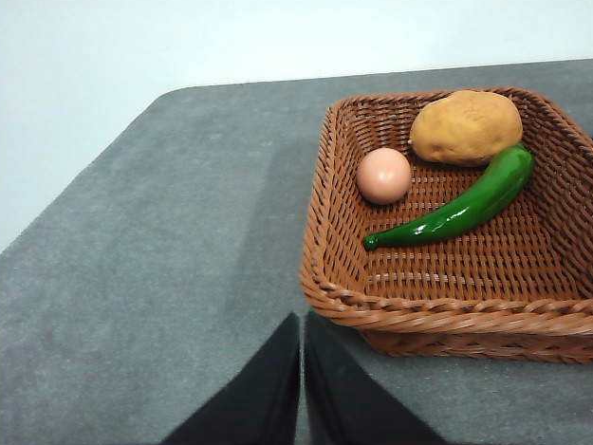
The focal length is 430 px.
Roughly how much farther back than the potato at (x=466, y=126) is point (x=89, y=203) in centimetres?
Around 7.7 centimetres, I think.
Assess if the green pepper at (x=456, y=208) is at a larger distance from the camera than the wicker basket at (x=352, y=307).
Yes.
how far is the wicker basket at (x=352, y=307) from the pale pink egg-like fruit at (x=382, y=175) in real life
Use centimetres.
Straight line: 15.8 centimetres.
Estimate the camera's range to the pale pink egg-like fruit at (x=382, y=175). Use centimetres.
About 33.0 centimetres.
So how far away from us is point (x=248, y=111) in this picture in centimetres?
About 61.2 centimetres.
